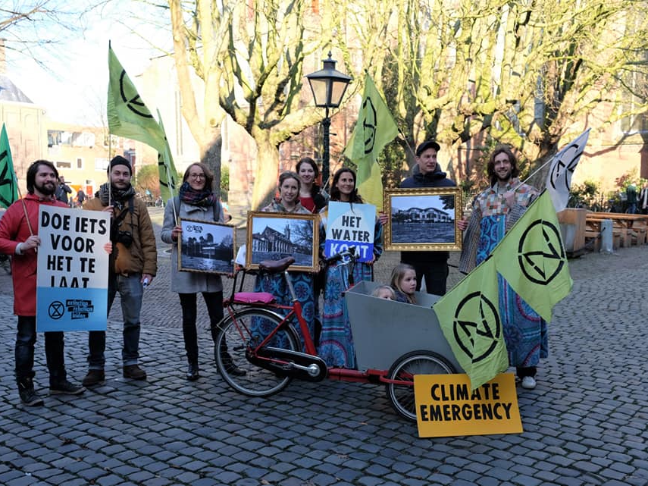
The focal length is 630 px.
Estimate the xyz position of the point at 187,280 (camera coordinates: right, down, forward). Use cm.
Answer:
(-119, 33, 553)

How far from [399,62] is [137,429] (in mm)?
14338

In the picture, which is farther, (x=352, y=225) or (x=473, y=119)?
(x=473, y=119)

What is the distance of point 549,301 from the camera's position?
4328 mm

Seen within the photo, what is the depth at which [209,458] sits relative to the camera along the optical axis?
13.5 ft

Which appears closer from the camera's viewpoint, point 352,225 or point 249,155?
point 352,225

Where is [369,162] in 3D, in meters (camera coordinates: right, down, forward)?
(0.44, -0.78, 6.18)

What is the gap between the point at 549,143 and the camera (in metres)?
18.1

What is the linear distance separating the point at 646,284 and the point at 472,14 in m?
6.59

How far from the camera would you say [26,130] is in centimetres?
6553

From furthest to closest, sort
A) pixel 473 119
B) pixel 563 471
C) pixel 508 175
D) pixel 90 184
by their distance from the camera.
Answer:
pixel 90 184
pixel 473 119
pixel 508 175
pixel 563 471

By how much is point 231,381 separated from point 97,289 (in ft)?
4.43

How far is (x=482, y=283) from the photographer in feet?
14.3

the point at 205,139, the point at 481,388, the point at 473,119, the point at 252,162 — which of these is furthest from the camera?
the point at 252,162

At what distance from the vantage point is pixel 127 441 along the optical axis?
4.38 m

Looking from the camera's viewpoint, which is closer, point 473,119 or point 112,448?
point 112,448

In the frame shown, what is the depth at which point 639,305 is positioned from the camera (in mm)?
9434

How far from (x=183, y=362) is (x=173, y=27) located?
30.9ft

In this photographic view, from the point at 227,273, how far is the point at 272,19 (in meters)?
12.2

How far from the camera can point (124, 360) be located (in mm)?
5750

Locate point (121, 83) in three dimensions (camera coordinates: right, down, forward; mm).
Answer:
(-1784, -1403, 5556)

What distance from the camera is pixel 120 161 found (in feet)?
17.4

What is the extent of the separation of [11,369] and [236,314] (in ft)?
8.28
